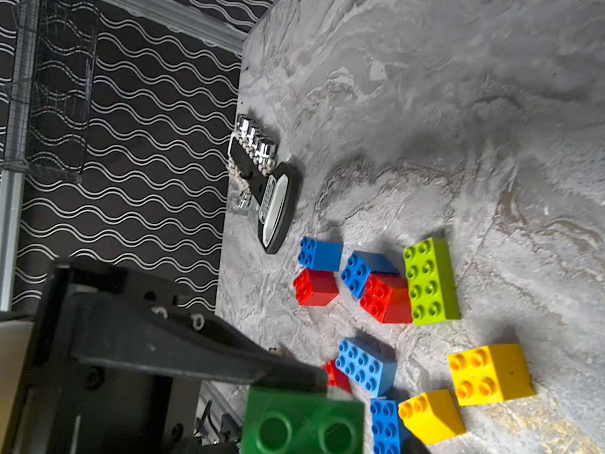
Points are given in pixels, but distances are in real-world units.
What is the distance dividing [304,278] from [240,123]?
40.2cm

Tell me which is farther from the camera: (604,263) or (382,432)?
(382,432)

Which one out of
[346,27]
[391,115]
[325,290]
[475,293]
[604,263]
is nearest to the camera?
[604,263]

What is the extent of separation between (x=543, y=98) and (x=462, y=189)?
0.257 feet

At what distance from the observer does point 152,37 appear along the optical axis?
2.607ft

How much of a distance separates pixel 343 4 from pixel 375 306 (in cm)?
37.9

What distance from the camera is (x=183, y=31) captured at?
0.826m

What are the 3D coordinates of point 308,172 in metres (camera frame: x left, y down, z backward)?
(-0.009, -0.070, -0.517)

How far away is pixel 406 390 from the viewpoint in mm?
322

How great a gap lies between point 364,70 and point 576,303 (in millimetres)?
319

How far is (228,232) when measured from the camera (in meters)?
0.770

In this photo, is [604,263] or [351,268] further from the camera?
[351,268]

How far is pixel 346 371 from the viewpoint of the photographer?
0.360 m

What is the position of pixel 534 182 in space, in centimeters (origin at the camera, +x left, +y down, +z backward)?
(-16.1, -2.8, -25.5)

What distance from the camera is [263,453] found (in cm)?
8.7

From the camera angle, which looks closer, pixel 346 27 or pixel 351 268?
pixel 351 268

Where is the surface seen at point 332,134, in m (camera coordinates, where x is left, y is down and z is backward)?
(-0.039, -0.110, -0.479)

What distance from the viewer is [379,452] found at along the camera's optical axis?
0.309m

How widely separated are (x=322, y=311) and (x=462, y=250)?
0.663 feet

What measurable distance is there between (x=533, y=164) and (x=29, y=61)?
2.604 feet

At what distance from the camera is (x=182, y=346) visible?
0.366 ft

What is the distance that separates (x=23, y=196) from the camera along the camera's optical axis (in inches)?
26.35

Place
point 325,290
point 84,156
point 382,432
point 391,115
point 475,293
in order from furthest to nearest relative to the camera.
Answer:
point 84,156, point 325,290, point 391,115, point 382,432, point 475,293
